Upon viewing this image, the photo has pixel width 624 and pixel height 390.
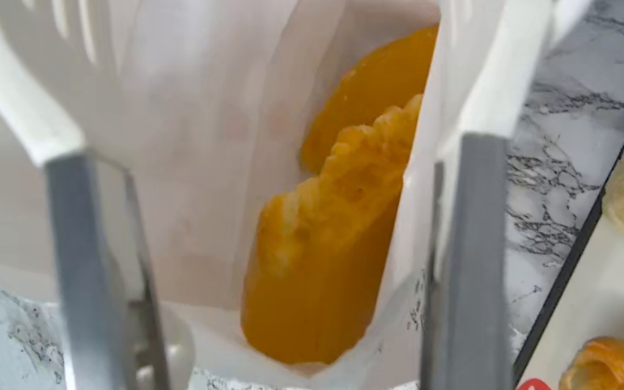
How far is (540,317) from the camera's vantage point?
335 millimetres

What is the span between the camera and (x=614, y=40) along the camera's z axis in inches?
14.49

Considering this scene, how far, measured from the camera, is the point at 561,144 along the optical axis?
1.201ft

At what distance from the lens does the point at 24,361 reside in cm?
47.0

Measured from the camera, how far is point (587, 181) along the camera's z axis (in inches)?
14.03

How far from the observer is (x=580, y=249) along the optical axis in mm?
335

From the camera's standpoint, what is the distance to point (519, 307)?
1.165ft

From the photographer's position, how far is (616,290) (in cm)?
33.5
